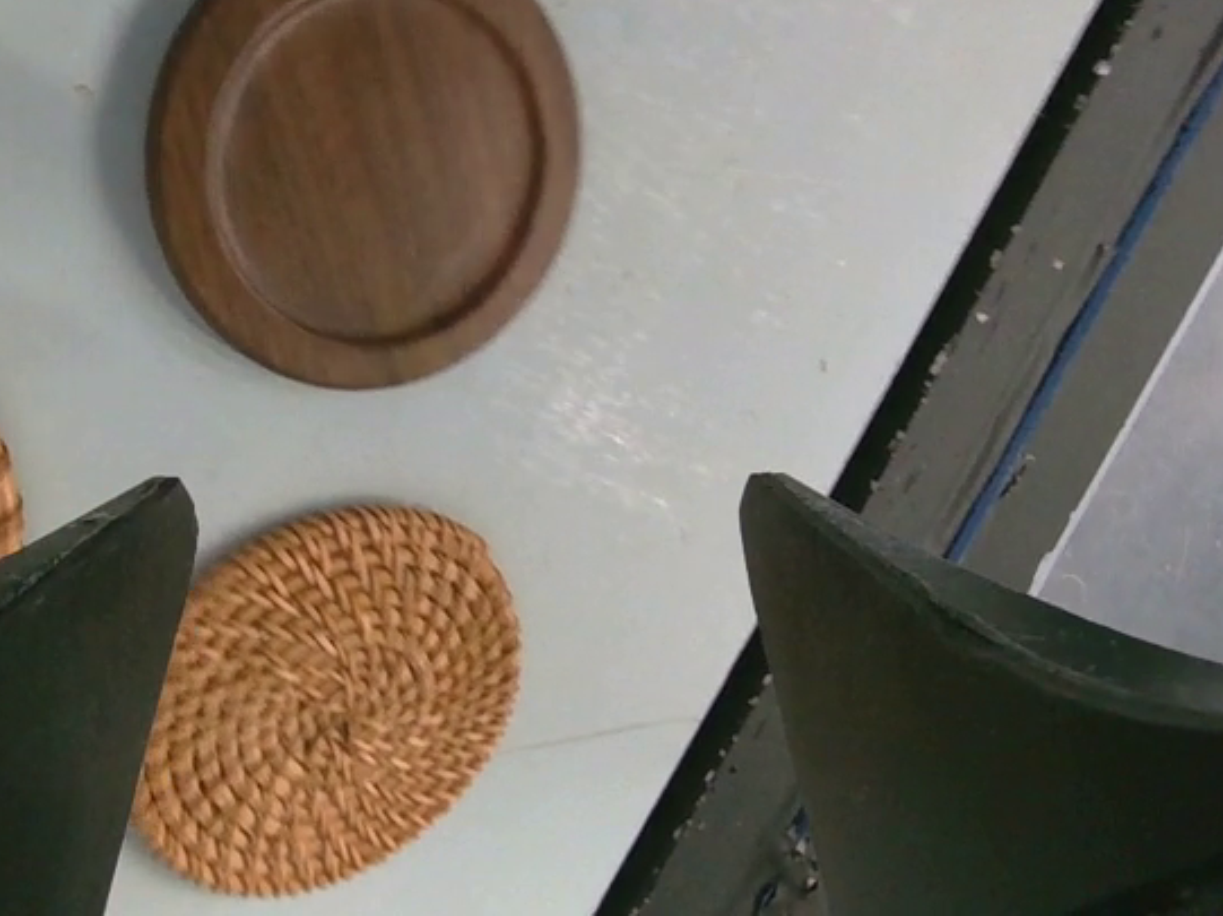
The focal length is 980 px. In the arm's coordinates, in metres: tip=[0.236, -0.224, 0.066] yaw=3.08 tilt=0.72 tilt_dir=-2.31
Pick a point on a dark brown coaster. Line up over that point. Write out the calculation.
Dark brown coaster: at (362, 130)
Going straight down, the gripper lands at: (330, 392)
Gap right in the picture: about 0.009 m
Gap up in the picture: about 0.051 m
Picture right, in the arm's axes = (cos(yaw), sin(yaw)) = (cos(3.08), sin(3.08)) = (-0.998, 0.062)
Picture up, in the arm's axes = (-sin(yaw), cos(yaw)) = (-0.062, -0.998)
Move = gap right * picture right + gap up * picture up = 0.009 * (-0.998, 0.062) + 0.051 * (-0.062, -0.998) = (-0.012, -0.050) m
New position = tip + move = (0.236, -0.224) + (-0.012, -0.050) = (0.224, -0.274) m
Length of the move = sqrt((-0.012)^2 + (-0.050)^2) = 0.051 m
Lined up to begin with (within 0.02 m)? 0.051 >= 0.02, so no
